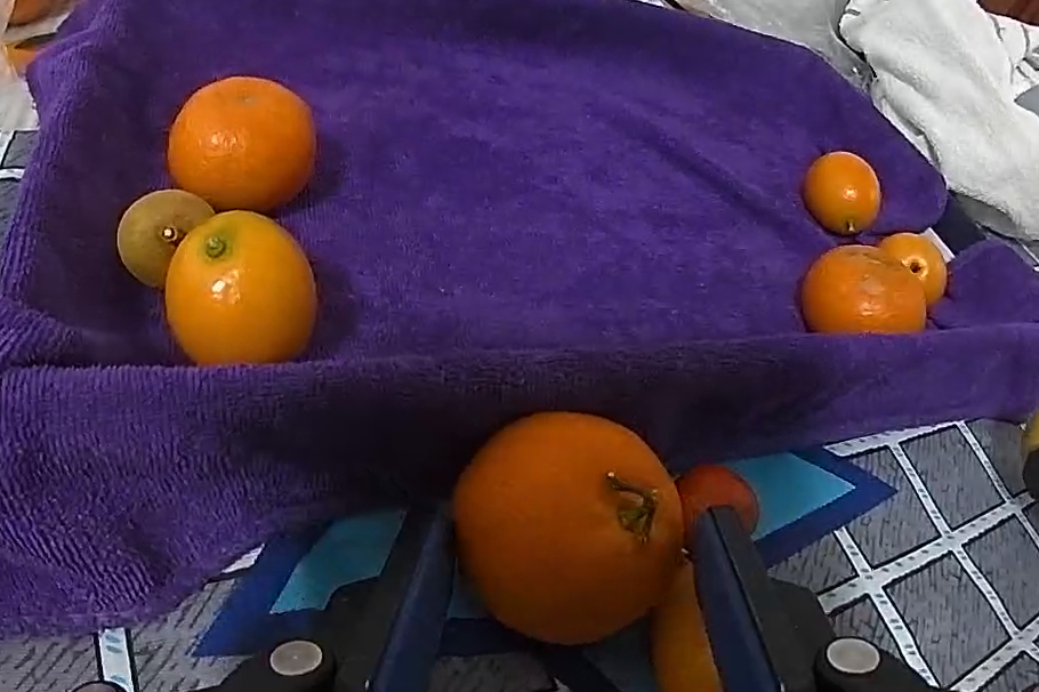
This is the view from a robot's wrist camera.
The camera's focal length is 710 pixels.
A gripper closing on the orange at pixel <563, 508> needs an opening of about 3.7 cm.
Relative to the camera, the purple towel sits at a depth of 21.8 cm.
